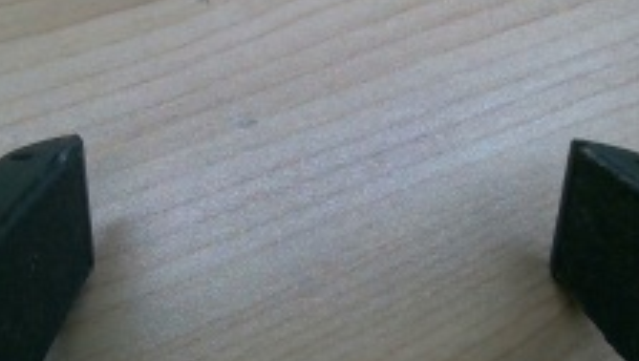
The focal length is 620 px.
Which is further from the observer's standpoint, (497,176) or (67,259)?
(497,176)

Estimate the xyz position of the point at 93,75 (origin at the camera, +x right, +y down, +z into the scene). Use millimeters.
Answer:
(-44, -20, 116)

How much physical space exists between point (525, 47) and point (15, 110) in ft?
0.329

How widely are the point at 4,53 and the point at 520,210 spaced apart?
102 millimetres

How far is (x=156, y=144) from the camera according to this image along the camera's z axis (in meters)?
0.110

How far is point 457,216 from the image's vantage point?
4.31 inches

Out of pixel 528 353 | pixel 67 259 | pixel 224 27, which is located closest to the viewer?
pixel 67 259

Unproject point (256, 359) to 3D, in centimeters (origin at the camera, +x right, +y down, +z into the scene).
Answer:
(-1.0, 2.8, 9.7)

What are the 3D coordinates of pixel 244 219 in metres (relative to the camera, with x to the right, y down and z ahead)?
(-0.013, 0.007, 0.106)

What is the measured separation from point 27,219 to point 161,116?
1.93 inches

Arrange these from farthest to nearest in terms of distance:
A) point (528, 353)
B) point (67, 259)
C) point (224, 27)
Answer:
point (224, 27) > point (528, 353) > point (67, 259)

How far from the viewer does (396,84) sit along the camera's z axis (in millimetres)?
120

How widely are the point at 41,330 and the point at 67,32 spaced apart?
70 mm

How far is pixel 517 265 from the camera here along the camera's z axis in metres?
0.107

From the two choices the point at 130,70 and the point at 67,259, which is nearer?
the point at 67,259

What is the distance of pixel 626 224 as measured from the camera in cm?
7.9

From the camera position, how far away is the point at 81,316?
9.7cm

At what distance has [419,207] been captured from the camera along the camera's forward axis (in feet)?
0.360

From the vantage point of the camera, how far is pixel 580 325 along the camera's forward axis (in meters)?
0.103

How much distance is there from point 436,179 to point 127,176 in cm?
5.5

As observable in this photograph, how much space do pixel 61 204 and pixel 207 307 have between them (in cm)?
3.3

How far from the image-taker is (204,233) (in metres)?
0.104

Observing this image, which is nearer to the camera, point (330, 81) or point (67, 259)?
point (67, 259)
